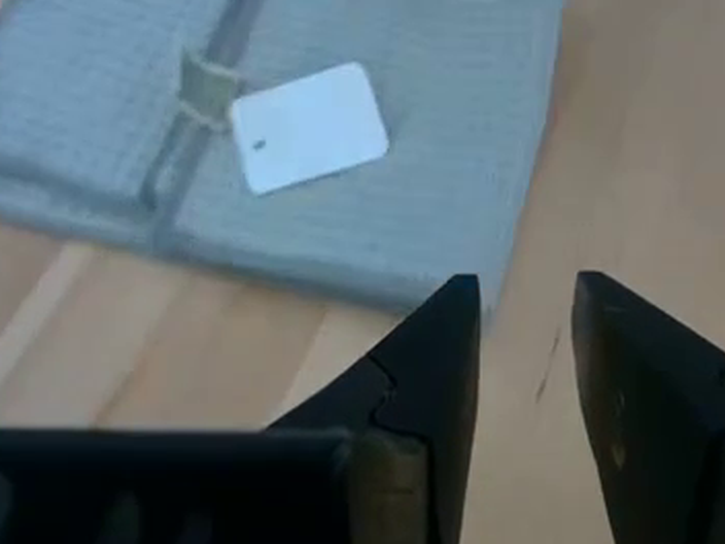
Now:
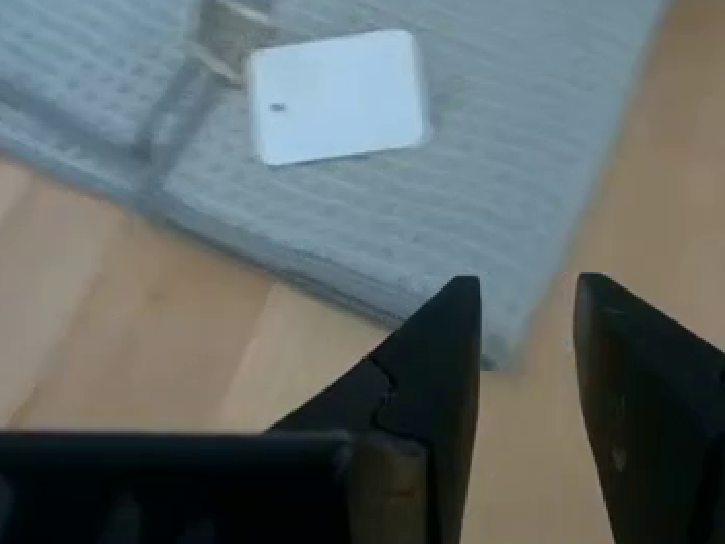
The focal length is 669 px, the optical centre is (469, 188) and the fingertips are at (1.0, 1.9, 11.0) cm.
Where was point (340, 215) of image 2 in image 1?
[326, 224]
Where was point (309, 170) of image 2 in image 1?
[294, 191]
